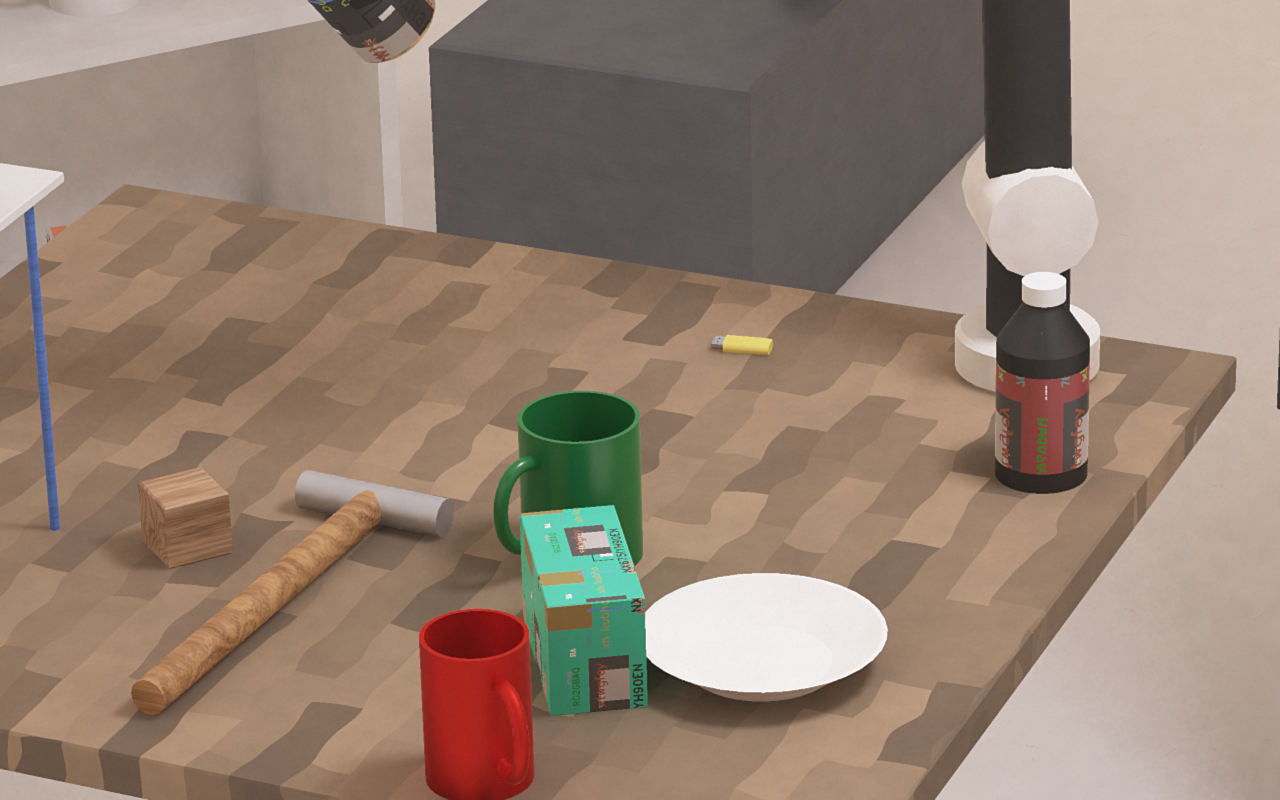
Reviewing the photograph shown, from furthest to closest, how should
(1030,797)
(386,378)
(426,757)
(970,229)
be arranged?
(970,229) > (1030,797) > (386,378) > (426,757)

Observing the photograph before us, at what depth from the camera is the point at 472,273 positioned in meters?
3.715

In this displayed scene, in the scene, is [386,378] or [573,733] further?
[386,378]

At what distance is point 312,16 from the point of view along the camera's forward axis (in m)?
4.364

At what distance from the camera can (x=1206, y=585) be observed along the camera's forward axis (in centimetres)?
470.7

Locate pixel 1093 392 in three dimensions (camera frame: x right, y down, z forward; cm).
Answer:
(32.6, -0.5, 350.1)

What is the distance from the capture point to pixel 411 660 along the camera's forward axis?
124.43 inches

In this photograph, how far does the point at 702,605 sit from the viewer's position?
125.44 inches

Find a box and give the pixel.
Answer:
(583, 610)

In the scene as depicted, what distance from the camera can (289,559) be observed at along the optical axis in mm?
3238

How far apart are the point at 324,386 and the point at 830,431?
14.79 inches

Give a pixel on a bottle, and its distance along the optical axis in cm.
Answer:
(1042,392), 332.3 cm

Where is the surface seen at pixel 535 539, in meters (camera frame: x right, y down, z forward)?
(-0.067, 0.090, 3.139)

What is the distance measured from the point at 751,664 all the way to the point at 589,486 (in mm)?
178

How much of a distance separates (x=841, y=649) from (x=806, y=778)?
155 mm

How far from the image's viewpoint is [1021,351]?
3318 millimetres

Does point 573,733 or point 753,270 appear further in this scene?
point 753,270

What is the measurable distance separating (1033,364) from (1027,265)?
6.18 inches

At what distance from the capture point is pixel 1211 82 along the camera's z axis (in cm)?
587.5
